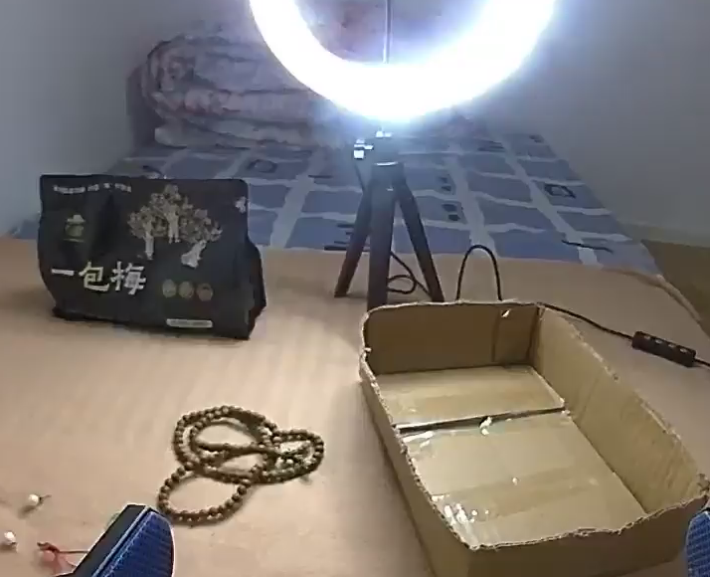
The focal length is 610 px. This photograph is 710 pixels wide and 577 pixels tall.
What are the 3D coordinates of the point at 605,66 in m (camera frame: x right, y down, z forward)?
(0.725, -0.677, 1.634)

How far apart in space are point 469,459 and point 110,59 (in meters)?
1.135

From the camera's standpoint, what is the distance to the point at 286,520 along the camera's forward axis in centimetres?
37.4

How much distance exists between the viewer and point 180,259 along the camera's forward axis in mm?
566

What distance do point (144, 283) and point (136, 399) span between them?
13.5 cm

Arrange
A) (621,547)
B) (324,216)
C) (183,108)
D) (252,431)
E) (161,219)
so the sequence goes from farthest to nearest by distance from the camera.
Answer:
(183,108) > (324,216) > (161,219) > (252,431) > (621,547)

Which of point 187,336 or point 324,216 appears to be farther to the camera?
point 324,216

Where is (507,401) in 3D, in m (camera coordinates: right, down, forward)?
(0.124, 0.092, 0.485)

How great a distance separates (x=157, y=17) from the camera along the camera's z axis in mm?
1357

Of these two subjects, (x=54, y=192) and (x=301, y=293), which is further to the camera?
(x=301, y=293)

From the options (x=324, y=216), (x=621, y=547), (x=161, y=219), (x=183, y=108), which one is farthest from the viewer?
(x=183, y=108)

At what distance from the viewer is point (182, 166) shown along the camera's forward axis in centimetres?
118.2

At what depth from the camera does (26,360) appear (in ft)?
1.724

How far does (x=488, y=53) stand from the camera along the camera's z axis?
475 mm

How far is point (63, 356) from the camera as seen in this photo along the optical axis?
21.07 inches

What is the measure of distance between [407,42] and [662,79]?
150.3 cm

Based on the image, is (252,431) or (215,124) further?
(215,124)

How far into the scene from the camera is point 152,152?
130.1 centimetres

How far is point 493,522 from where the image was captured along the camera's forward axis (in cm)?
36.2

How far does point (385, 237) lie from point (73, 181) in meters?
0.319

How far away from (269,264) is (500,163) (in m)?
0.778

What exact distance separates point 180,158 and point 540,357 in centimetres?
95.7

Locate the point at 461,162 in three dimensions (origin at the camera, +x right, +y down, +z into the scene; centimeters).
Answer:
(22.7, -27.4, 129.6)
